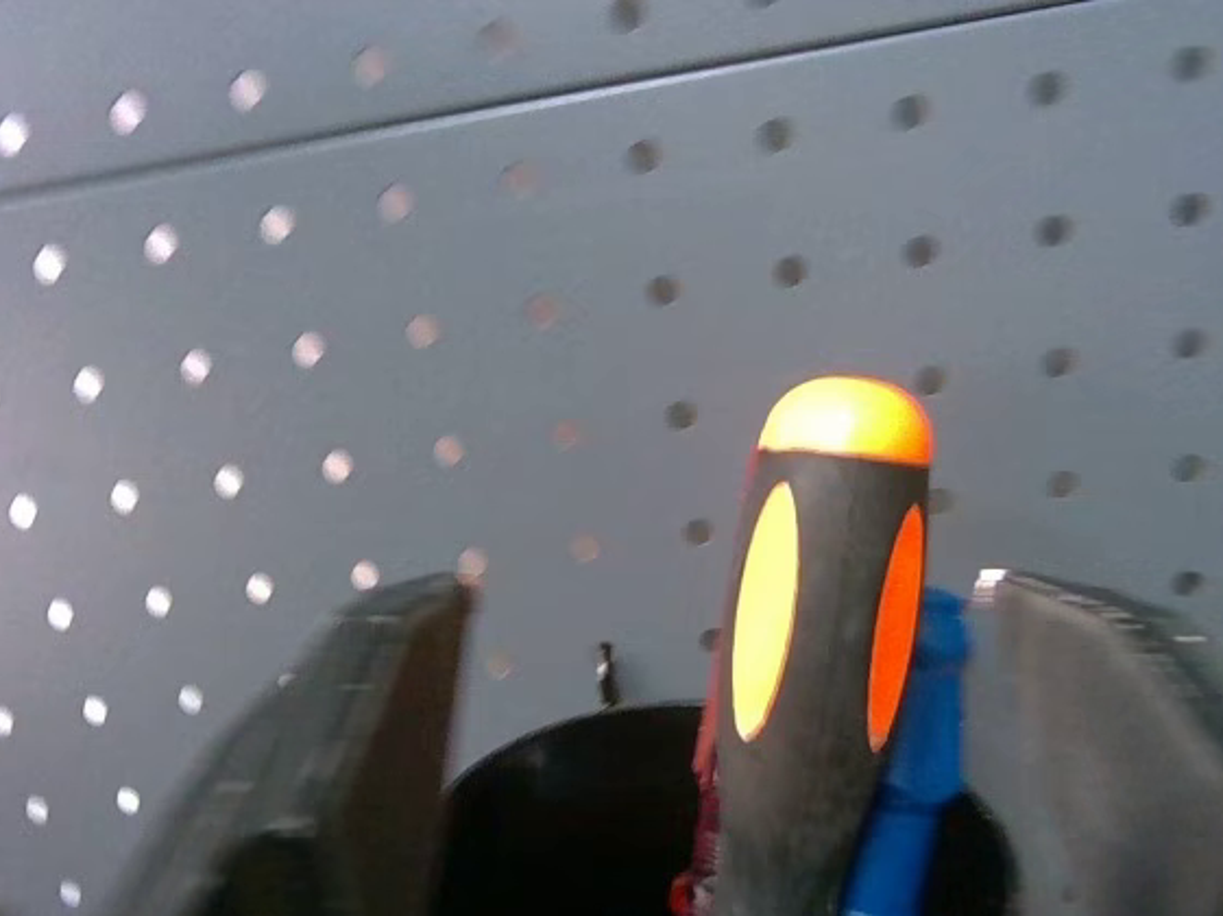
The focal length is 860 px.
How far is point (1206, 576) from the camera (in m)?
0.194
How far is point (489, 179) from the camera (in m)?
0.183
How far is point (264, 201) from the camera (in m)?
0.187
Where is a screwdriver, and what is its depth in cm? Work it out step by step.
Pixel: (816, 653)
Endpoints: (713, 681), (893, 711)
Size in pixels = sqrt((893 - 713)**2 + (711 - 681)**2) = 182 px
Physical size ~ 2.5 cm
Distance from the camera = focal length * physical size / size in pixels = 860 * 2.5 / 182 = 11.8 cm
